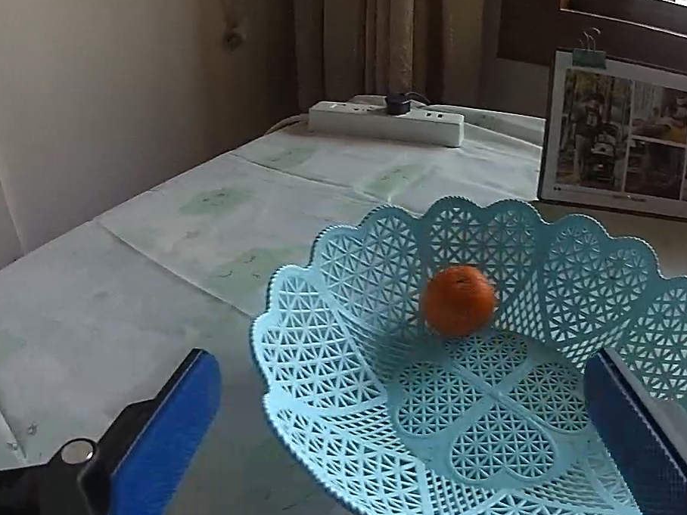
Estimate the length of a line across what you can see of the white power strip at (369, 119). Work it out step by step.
True size ≈ 19.0 cm
Opposite edges: (309, 113), (463, 130)
Size in pixels = √((463 - 309)² + (130 - 113)²) = 155 px
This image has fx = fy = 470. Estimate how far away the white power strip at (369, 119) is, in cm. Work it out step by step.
Depth = focal length · true size / size in pixels = 470 · 19.0 / 155 = 57.6 cm
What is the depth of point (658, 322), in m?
0.218
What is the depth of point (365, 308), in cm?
24.8
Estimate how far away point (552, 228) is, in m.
0.275
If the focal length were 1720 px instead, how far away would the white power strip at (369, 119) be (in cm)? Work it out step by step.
Depth = focal length · true size / size in pixels = 1720 · 19.0 / 155 = 210.8 cm
